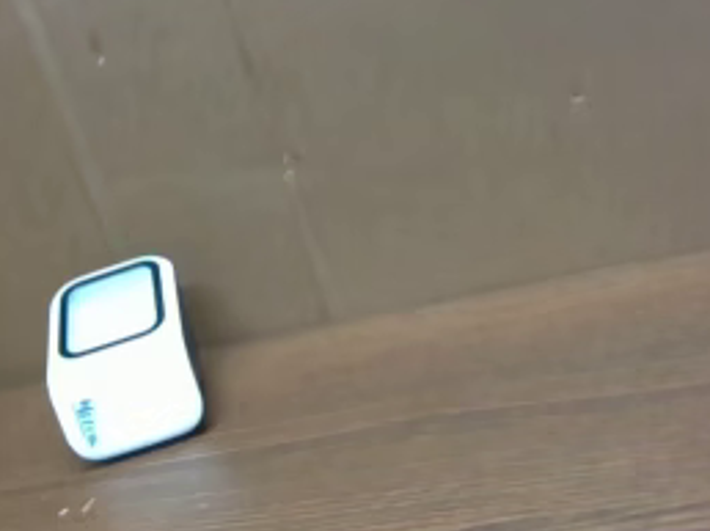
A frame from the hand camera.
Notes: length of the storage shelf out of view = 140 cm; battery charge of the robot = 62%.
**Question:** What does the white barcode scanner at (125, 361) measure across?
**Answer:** Roughly 9.2 cm

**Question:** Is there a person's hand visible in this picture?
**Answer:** No, there is no hand in view.

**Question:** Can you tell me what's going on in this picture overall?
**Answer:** A small white object with rounded corners and a dark-edged window rests at the left, where a brown wood-grain surface meets a plain grayish-brown area. The rest of the view is mostly empty, apart from a few pale marks or specks, and the image is a little blurry.

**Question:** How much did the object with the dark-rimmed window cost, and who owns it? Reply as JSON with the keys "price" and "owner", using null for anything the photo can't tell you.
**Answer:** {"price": null, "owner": null}

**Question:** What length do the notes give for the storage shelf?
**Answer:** 140 cm

